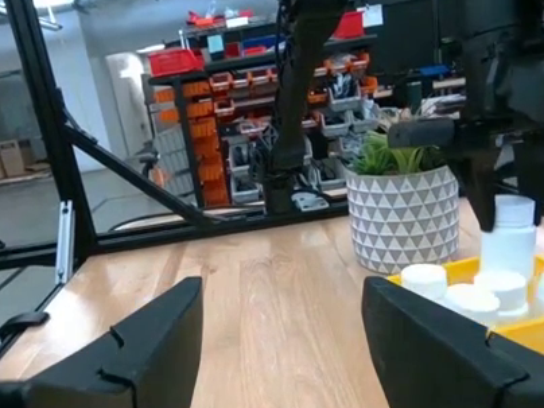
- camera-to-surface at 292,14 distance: 562 millimetres
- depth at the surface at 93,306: 571 millimetres
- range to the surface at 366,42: 2281 millimetres
